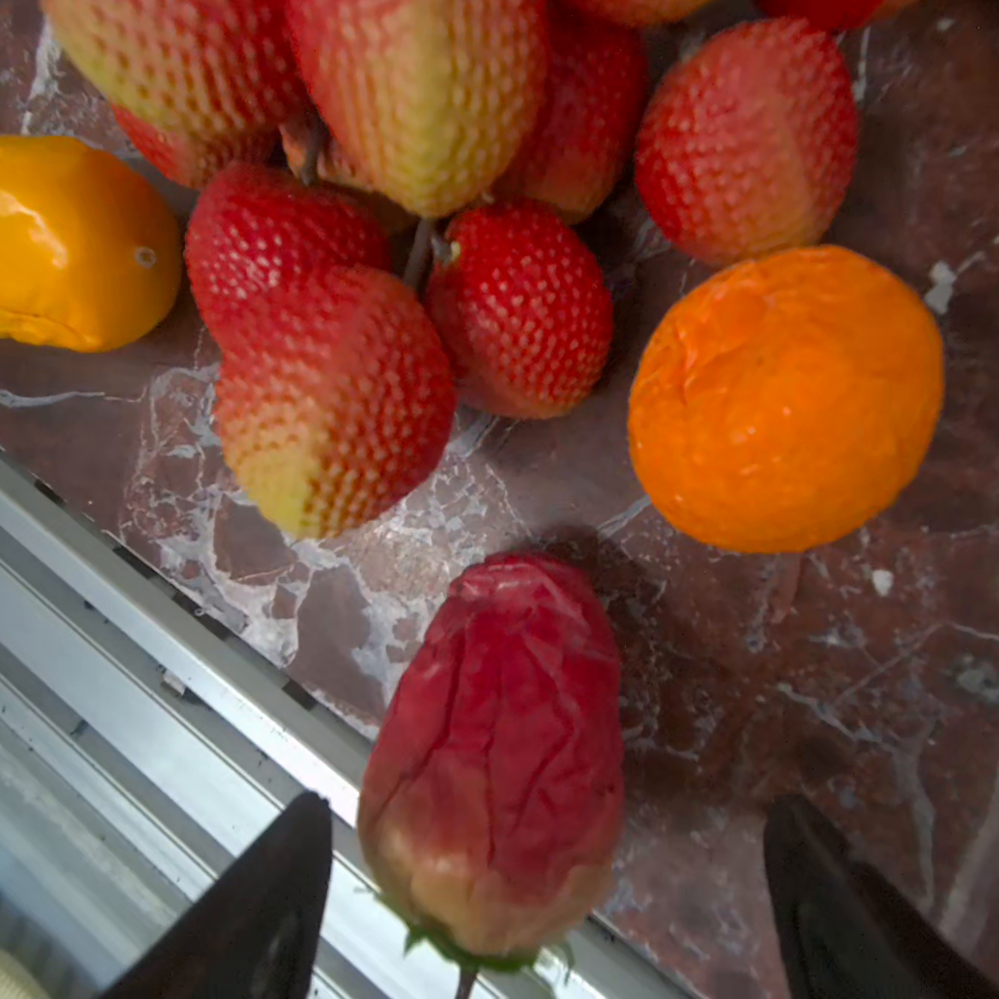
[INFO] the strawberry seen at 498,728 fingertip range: 1.5 cm.
